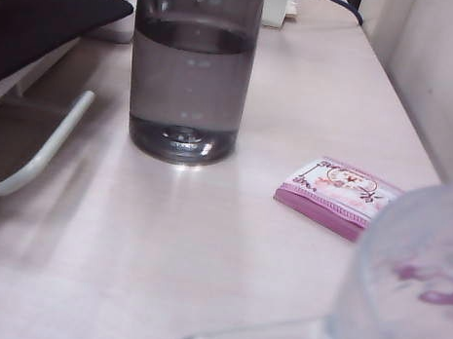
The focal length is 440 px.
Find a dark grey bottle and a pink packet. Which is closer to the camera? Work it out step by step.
Dark grey bottle: at (194, 39), depth ~ 22.7 cm
Pink packet: at (330, 191), depth ~ 25.1 cm
Depths: 22.7 < 25.1
Closer to the camera: dark grey bottle
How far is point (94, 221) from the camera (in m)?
0.218
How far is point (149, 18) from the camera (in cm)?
22.8
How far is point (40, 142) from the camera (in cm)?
26.4
